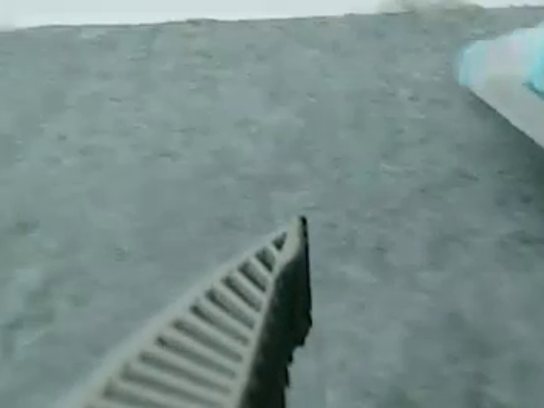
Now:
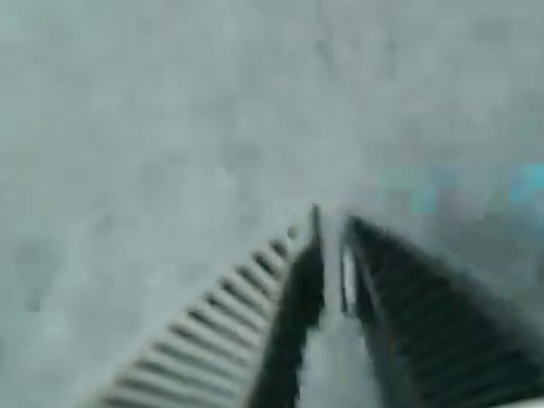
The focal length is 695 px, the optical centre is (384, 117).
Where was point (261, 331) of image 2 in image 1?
on the gripper
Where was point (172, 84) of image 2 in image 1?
hidden
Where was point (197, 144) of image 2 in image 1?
hidden
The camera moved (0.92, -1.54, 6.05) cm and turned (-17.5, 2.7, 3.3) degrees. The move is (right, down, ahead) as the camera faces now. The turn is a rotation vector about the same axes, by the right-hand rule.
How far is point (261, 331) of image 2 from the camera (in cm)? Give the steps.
Match in image 1: it moves with the camera, so can't triangulate
Estimated depth ≈ 9.6 cm
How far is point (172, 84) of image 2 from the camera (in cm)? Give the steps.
Match in image 1: hidden, so can't triangulate
Estimated depth ≈ 23.1 cm
